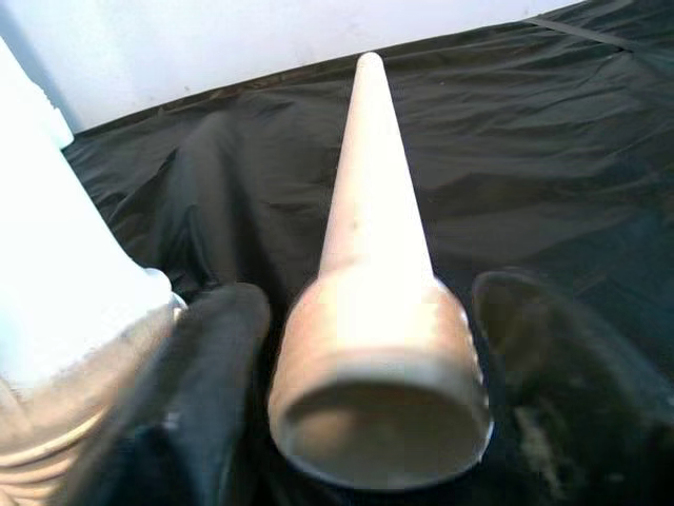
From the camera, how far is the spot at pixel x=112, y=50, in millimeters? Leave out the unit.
486

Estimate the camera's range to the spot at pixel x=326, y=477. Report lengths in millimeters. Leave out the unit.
87

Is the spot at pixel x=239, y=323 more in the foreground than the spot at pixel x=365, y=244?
yes

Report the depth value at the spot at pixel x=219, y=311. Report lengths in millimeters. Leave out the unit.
80

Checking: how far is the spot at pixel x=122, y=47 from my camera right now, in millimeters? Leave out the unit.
488

